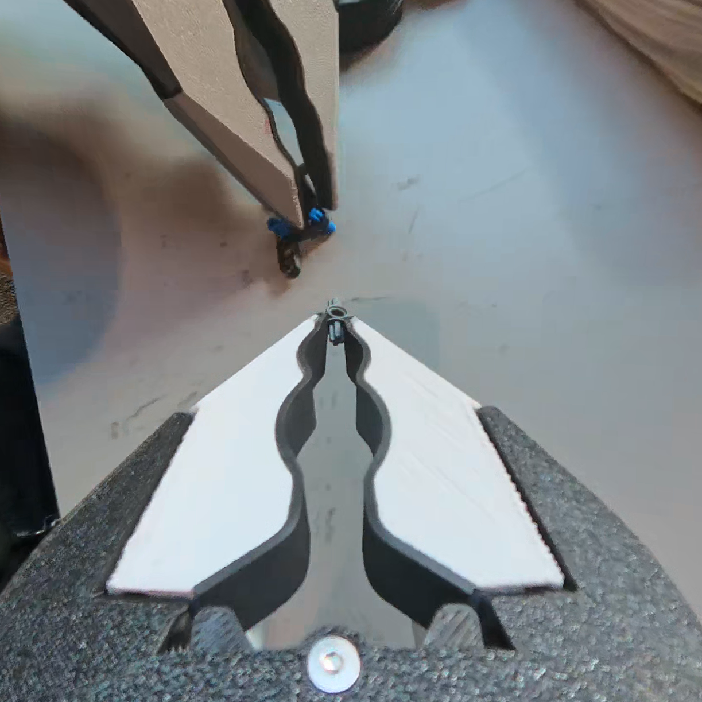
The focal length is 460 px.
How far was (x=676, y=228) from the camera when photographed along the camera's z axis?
6.92 inches

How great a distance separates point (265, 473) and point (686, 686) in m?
0.062

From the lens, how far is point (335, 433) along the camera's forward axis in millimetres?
176

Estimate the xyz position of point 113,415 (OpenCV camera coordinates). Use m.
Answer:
(-0.101, 0.028, 0.190)

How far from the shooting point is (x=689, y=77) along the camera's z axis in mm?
181

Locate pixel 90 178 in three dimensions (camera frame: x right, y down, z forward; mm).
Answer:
(-126, -82, 221)

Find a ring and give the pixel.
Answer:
(336, 314)

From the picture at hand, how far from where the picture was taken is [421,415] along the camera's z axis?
0.311ft

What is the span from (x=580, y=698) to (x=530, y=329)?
0.461ft

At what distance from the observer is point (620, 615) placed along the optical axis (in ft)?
0.198

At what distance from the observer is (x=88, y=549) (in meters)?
0.066

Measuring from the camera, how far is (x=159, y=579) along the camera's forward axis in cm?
6.2

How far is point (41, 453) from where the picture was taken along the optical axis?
22.4cm
